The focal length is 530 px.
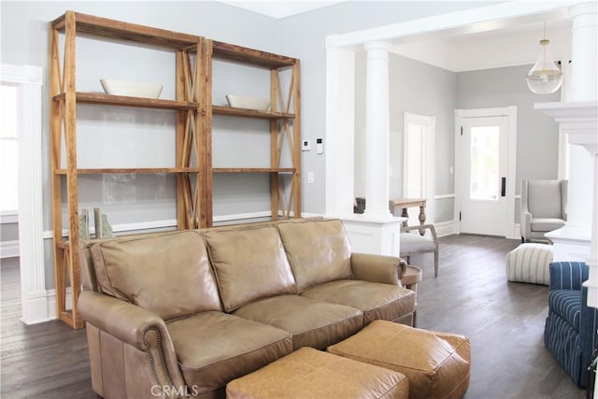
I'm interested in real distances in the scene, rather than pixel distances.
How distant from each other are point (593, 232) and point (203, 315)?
6.45ft

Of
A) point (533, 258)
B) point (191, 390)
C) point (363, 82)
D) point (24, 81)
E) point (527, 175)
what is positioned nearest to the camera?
point (191, 390)

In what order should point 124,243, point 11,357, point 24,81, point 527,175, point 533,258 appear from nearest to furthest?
point 124,243
point 11,357
point 24,81
point 533,258
point 527,175

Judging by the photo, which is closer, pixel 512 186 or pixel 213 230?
pixel 213 230

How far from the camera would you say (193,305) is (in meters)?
2.74

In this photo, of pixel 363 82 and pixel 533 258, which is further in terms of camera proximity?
pixel 363 82

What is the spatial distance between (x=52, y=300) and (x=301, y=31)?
351 cm

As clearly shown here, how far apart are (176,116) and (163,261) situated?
243cm

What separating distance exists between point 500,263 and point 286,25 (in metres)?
3.82

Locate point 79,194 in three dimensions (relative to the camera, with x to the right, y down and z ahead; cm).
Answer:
(-177, -4, 425)

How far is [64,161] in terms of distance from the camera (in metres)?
4.16

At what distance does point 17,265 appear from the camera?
6.61 metres

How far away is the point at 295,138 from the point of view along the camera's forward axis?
5.49 metres

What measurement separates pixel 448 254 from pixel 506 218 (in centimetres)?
210

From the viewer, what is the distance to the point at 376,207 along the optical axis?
5.04m

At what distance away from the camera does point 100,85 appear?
171 inches

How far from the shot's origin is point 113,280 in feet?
8.44

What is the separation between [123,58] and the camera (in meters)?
4.48

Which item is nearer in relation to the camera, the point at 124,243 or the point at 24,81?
the point at 124,243

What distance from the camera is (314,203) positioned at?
18.0ft

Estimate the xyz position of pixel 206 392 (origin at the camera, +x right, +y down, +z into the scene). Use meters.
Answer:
(-0.38, 0.81, 2.20)

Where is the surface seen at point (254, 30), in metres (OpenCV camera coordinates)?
(-0.47, -1.77, 5.51)

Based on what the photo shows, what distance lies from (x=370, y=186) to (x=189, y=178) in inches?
67.8
